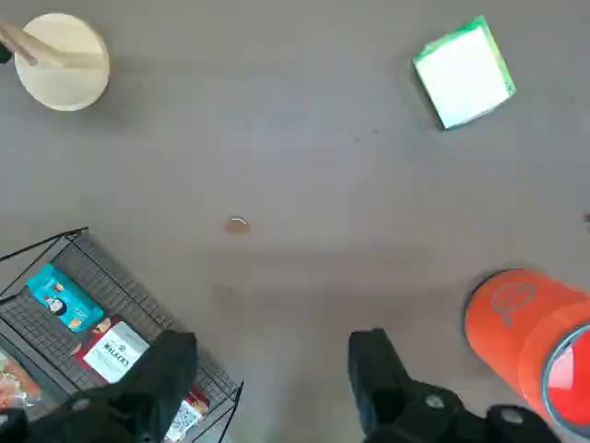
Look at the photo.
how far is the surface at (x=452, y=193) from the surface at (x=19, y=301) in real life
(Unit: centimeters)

I get 77.9 centimeters.

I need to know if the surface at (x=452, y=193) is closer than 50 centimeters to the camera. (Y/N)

N

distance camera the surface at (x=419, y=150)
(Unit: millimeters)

I'd estimate 598 millimeters.

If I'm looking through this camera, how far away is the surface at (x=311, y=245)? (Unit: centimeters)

That's 62.1 centimeters.

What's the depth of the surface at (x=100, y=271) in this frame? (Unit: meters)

I'd estimate 0.629 meters.

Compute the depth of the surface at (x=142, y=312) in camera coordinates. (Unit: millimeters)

The depth is 637 millimeters.

